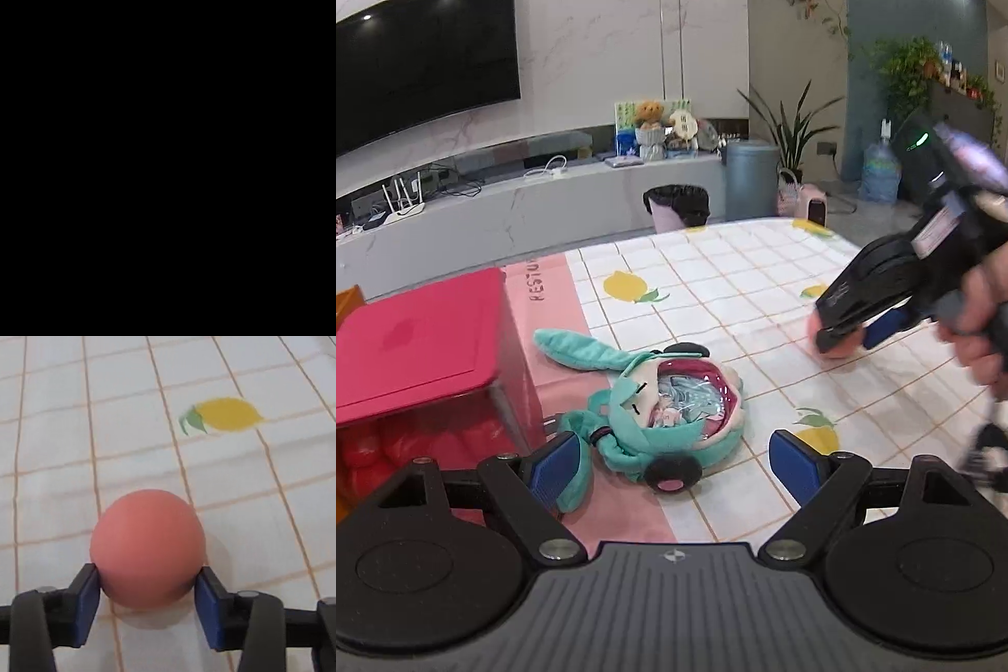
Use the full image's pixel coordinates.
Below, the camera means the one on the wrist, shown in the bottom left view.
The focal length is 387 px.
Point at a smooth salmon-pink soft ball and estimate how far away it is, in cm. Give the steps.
Location: (148, 547)
Edge pixels: (98, 571), (202, 526)
Span in the image = √((202 − 98)² + (571 − 526)²) = 113 px
Actual span ≈ 3.7 cm
Distance = focal length × actual span / span in the image = 387 × 3.7 / 113 = 12.7 cm
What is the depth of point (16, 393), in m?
0.253
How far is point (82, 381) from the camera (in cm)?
25.3
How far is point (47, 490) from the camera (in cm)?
20.9
